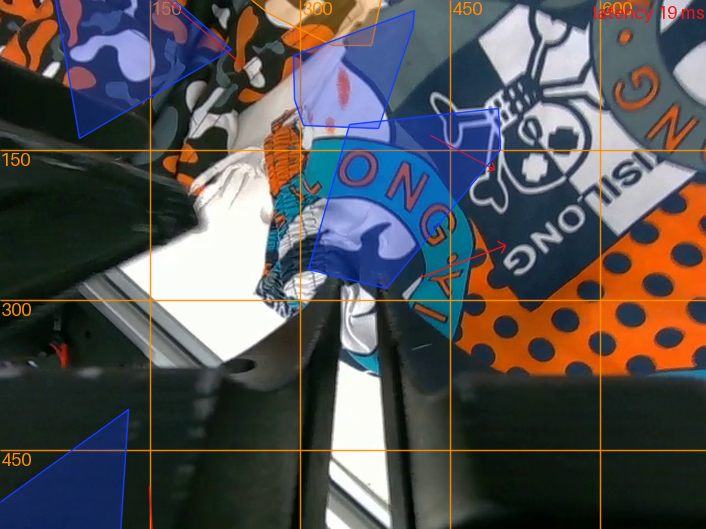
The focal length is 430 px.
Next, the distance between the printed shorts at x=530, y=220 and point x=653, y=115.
approximately 7.6 cm
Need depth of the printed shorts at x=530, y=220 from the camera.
approximately 22.1 cm
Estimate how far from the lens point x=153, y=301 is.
approximately 32.3 cm
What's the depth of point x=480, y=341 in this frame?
approximately 22.5 cm
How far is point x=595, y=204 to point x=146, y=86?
approximately 29.0 cm
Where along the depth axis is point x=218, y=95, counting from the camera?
approximately 28.0 cm
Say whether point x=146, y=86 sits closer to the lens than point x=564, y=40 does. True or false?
false
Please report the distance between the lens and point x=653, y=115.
approximately 20.5 cm
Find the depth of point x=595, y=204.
approximately 21.6 cm
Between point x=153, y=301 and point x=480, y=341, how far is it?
approximately 24.0 cm
